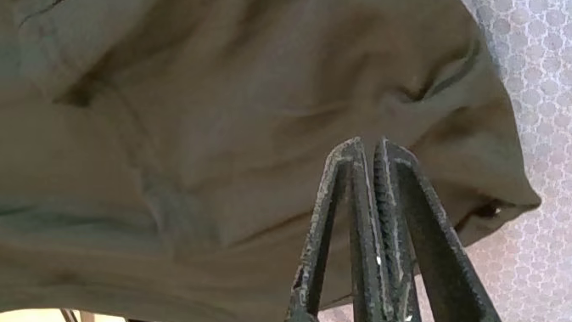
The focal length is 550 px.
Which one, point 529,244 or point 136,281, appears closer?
point 529,244

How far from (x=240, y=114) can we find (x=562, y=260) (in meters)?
0.166

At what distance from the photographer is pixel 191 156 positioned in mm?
248

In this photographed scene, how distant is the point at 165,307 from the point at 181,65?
151mm

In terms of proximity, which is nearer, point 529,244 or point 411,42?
point 411,42

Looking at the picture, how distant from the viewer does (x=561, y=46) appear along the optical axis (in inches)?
7.89

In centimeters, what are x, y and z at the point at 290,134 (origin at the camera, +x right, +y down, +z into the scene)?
(0.1, -1.0, 21.7)

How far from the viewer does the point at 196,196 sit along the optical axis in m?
0.258

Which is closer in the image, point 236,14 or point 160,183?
point 236,14

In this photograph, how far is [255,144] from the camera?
0.225m

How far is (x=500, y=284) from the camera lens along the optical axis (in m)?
0.269

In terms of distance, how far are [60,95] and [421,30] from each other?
0.144 m

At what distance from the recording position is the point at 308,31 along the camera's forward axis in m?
0.188

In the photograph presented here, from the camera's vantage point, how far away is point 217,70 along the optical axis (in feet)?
0.736

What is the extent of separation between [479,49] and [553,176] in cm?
7.3

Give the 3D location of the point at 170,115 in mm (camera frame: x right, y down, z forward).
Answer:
(-52, -20, 243)

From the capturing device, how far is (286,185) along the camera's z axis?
0.773 ft

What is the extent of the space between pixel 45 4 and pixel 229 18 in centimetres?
7.1

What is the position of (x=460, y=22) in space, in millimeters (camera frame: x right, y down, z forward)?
(61, -49, 189)

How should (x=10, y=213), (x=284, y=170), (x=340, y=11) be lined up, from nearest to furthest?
1. (x=340, y=11)
2. (x=284, y=170)
3. (x=10, y=213)

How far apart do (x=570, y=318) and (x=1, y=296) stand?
1.061ft

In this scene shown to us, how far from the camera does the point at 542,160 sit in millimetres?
223

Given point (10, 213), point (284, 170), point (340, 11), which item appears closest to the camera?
point (340, 11)
